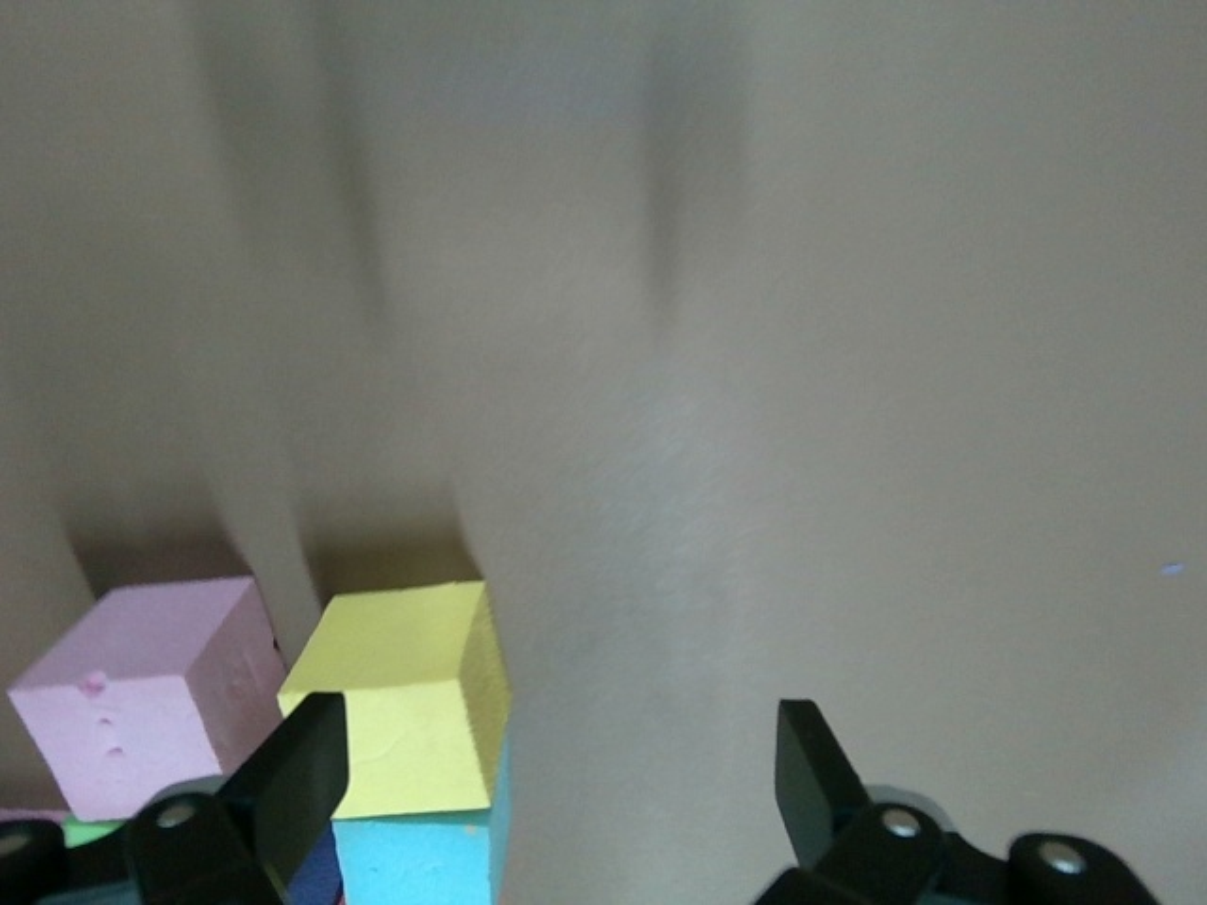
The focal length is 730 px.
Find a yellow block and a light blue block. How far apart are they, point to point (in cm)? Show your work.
Yellow block: at (412, 658), depth ≈ 25.3 cm
Light blue block: at (425, 858), depth ≈ 27.2 cm
Offset across the image ≈ 8.1 cm
Depth offset = 27.2 - 25.3 = 1.9 cm
Total distance = √(offset across the image² + depth offset²) = √(8.1² + 1.9²) = 8.3 cm
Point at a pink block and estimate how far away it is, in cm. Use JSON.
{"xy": [153, 696], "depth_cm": 24.1}
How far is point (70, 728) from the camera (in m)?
0.24
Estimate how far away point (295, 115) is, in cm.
22.4
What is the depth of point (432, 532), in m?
0.28
